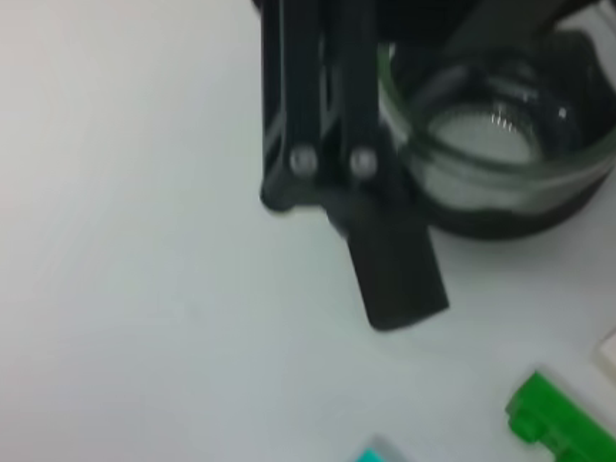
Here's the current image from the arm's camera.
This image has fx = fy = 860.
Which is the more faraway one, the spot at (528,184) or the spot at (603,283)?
the spot at (603,283)
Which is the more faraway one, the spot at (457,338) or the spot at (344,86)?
the spot at (457,338)
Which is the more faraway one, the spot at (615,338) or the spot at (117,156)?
the spot at (117,156)
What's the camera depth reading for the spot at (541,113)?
275 mm
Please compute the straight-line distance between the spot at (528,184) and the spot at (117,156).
133 mm
